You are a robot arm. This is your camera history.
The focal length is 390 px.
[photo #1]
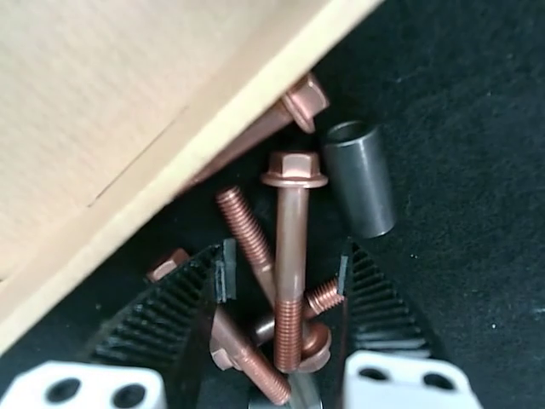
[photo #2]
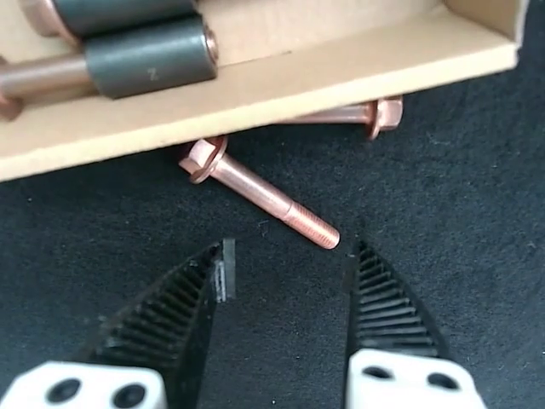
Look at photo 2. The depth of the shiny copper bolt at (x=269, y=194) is 14.1 cm.
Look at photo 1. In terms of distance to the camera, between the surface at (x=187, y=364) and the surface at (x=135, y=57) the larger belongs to the surface at (x=135, y=57).
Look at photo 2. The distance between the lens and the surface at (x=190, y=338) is 9.4 cm.
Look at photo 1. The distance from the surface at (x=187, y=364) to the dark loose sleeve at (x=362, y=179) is 7.1 cm.
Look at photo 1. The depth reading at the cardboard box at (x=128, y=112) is 11.6 cm.
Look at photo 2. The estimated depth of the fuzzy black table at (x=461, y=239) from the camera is 15.0 cm.
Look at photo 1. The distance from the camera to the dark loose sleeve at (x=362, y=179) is 11.9 cm.
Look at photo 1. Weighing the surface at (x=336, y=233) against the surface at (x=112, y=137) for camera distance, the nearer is the surface at (x=112, y=137).
